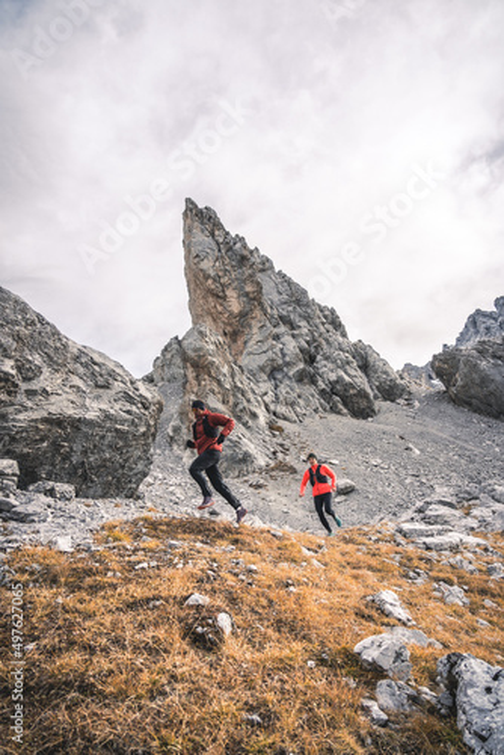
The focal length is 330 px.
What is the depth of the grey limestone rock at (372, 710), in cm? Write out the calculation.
Opposite edges: (363, 698), (384, 725)
Real span ≈ 37.9 cm
Span in the image = sqrt((384 - 363)^2 + (725 - 698)^2) = 34 px
Distance from the camera = focal length * real span / span in the image = 330 * 37.9 / 34 = 367.9 cm
